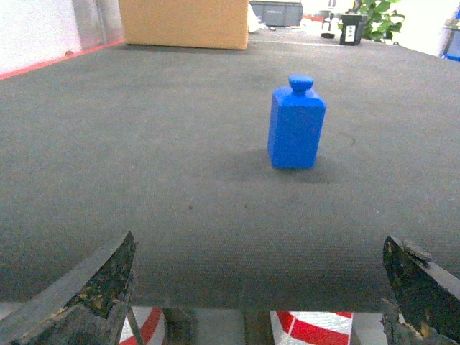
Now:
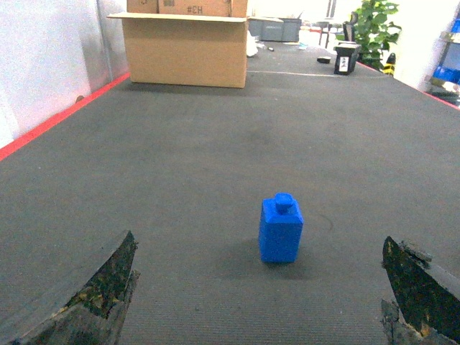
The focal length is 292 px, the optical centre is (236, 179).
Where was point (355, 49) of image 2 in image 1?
[362, 17]
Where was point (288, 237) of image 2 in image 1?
[306, 128]
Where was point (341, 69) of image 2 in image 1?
[347, 39]
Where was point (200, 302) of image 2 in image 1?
[195, 200]
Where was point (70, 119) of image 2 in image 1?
[56, 65]
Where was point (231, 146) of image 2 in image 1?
[233, 85]
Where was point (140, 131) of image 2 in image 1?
[132, 73]
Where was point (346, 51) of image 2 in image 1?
[352, 19]
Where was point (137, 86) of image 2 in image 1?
[132, 46]
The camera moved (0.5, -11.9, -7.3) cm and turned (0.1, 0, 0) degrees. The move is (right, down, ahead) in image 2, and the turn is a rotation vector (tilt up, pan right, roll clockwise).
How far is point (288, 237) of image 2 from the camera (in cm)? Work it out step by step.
In image 1: (306, 128)
Lens distortion: small
Without the rotation = (306, 128) rotated by (-0.1, 0, 0) degrees = (306, 129)
Parallax in y = 129 - 237 = -108 px
Pixels from centre = 129 - 179 = -50 px
Depth = (focal length × move down - pixels from centre × move ahead) / parallax = (292 × (-11.9) - (-50) × (-7.3)) / (-108) = (-3474.8 - 365) / (-108) = -3839.8 / (-108) = 35.6 cm
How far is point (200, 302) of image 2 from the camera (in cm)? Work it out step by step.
In image 1: (195, 200)
Lens distortion: small
Without the rotation = (195, 200) rotated by (-0.1, 0, 0) degrees = (195, 201)
Parallax in y = 201 - 302 = -101 px
Pixels from centre = 201 - 179 = 22 px
Depth = (focal length × move down - pixels from centre × move ahead) / parallax = (292 × (-11.9) - 22 × (-7.3)) / (-101) = (-3474.8 - (-160.6)) / (-101) = -3314.2 / (-101) = 32.8 cm
